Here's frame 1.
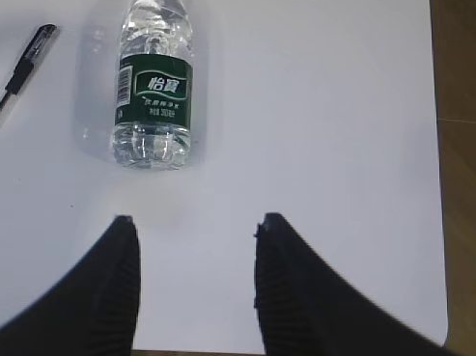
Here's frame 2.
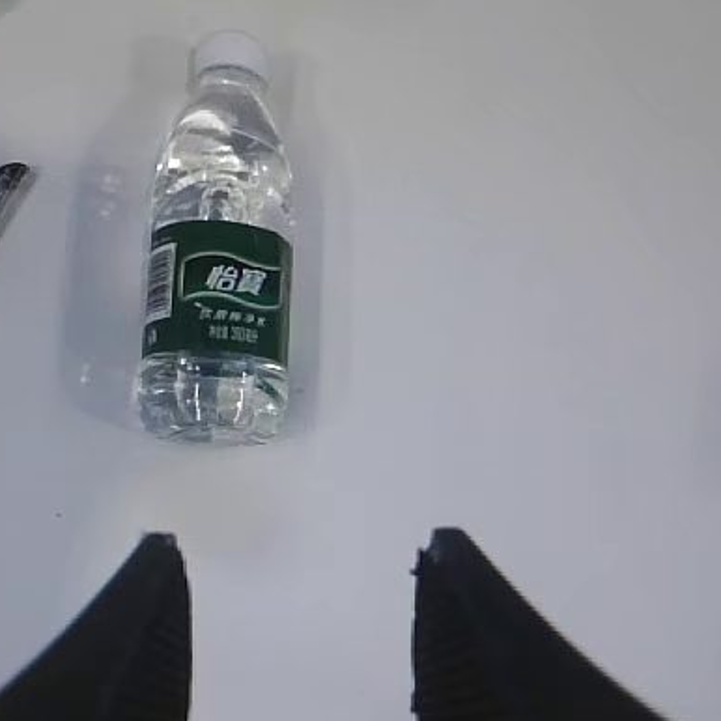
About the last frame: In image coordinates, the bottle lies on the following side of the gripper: left.
